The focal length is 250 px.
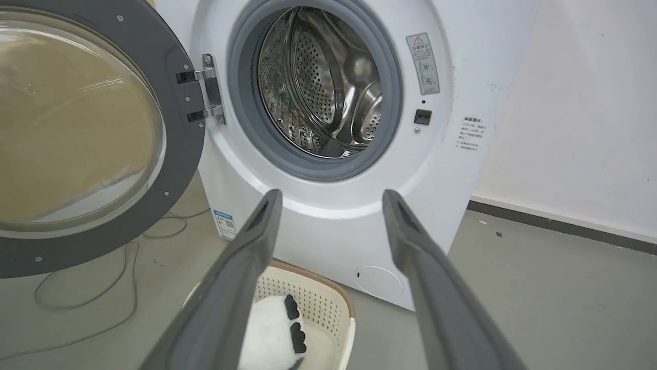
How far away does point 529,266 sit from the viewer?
0.731 meters

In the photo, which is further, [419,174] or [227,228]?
[227,228]

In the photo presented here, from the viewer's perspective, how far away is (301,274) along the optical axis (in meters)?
0.536

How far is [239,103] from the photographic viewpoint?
1.664 feet

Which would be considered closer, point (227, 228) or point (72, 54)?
point (72, 54)

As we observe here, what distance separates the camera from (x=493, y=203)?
0.888 m

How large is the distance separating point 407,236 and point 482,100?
32.1 cm

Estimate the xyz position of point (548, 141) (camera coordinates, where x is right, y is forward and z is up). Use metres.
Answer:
(0.663, 0.731, 0.126)

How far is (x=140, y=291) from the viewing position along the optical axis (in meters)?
0.659

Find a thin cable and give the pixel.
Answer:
(102, 293)

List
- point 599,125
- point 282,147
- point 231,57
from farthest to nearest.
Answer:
point 599,125
point 282,147
point 231,57

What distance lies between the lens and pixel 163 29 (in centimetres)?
39.7

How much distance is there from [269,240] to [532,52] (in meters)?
0.881

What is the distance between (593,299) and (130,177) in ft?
3.658

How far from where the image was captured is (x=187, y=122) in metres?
0.480

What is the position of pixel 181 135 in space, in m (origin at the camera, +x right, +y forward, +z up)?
(-0.279, 0.478, 0.091)

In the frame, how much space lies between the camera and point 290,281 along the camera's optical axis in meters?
0.551

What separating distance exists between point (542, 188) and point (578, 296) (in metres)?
0.328
